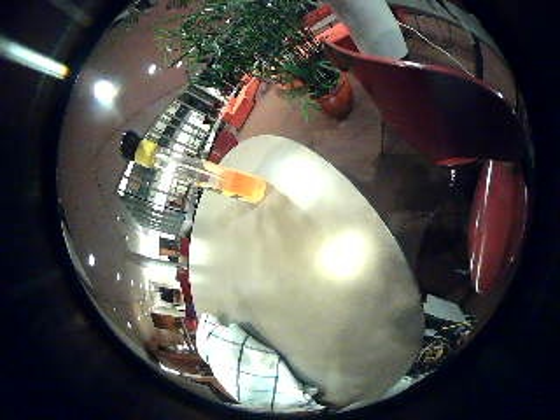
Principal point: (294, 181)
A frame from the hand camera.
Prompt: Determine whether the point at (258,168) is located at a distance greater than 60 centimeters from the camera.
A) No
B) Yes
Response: A)

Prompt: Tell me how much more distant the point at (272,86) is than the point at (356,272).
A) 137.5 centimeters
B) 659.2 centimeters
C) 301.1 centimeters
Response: C)

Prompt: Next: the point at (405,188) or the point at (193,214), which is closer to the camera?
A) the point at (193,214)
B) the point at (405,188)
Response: B)

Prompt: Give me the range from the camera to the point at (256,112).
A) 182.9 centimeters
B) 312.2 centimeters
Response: B)

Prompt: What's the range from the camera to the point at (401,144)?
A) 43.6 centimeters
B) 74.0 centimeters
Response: B)

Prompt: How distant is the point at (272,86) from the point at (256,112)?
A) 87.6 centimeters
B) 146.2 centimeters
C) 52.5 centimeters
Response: A)

